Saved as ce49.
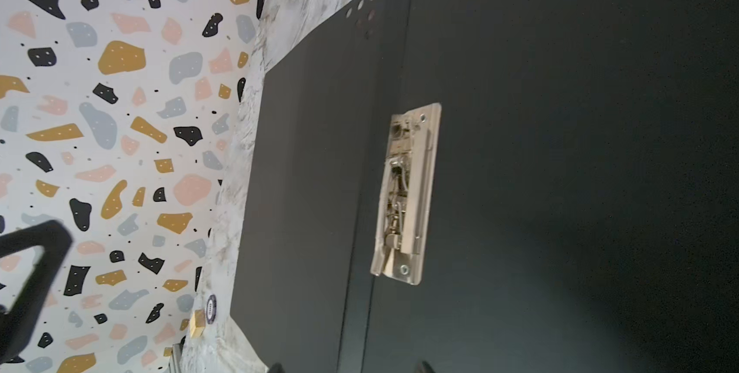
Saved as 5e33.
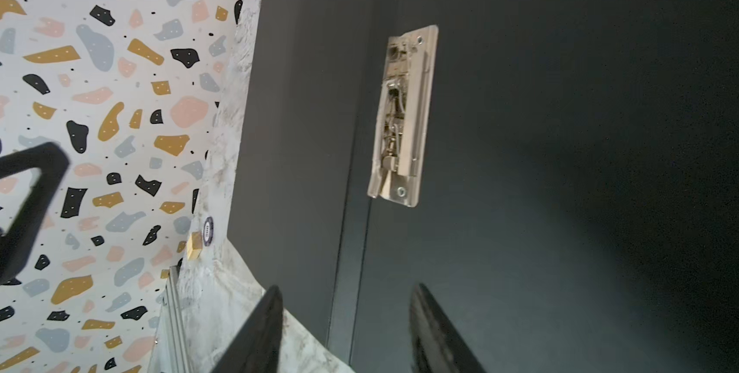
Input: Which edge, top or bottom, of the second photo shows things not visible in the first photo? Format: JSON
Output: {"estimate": "bottom"}
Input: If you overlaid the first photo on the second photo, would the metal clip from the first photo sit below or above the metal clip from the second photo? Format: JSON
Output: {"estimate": "below"}
